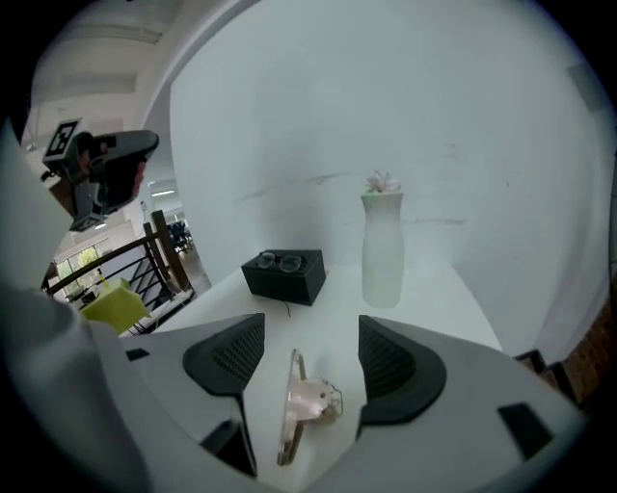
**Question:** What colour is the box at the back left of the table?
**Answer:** Black

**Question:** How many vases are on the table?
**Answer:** There is one vase on the table.

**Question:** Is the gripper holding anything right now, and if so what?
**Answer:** Nothing, the jaws are open

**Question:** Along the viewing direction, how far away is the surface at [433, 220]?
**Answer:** approx. 13 inches

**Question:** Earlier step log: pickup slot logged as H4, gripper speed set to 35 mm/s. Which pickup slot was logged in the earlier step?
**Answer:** The pickup slot was logged as H4.

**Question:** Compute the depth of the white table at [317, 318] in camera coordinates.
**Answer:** approx. 11 inches

